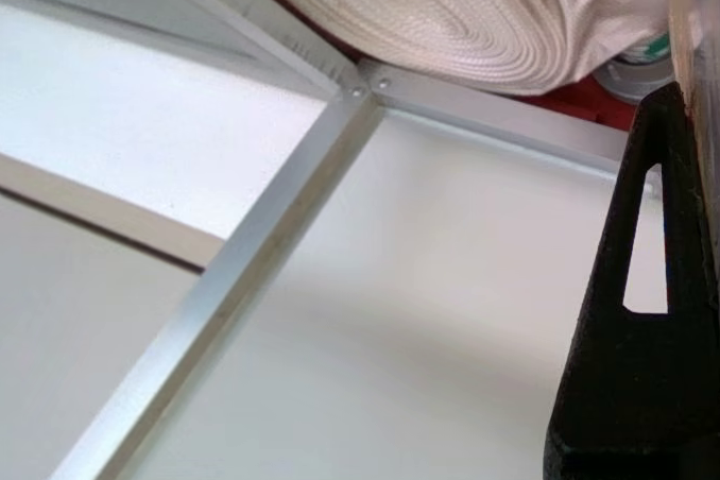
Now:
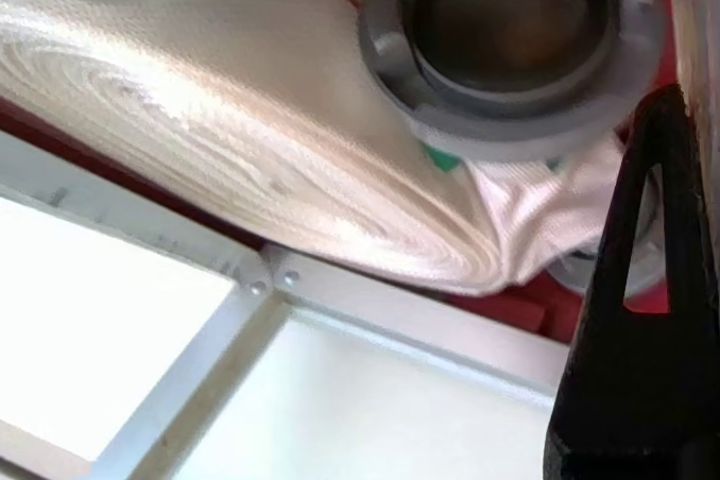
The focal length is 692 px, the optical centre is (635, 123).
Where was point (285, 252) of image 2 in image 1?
[377, 64]
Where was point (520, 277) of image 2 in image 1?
[577, 77]
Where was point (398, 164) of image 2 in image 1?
out of view
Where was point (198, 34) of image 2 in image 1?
out of view
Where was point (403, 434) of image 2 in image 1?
[485, 202]
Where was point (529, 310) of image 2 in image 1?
[583, 112]
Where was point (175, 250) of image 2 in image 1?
[297, 50]
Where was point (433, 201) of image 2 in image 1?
out of view
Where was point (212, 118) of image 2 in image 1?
out of view
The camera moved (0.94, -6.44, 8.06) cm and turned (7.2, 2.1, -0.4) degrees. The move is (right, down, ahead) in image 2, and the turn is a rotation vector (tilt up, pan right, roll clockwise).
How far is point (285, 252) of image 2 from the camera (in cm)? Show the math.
Same point in image 1: (377, 64)
Lens distortion: small
With the camera's turn undone = (377, 64) rotated by (-7.2, -2.1, 0.4) degrees = (349, 149)
Shift in y = 149 − 252 = -103 px
Pixels from centre = 149 − 123 = 26 px
Depth = (focal length × move down − pixels from centre × move ahead) / shift = (692 × (-6.44) − 26 × 8.06) / (-103) = (-4456.48 − 209.56) / (-103) = -4666.04 / (-103) = 45.3 cm
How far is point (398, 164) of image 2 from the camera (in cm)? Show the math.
Same point in image 1: out of view, so can't triangulate
Depth ≈ 27.3 cm
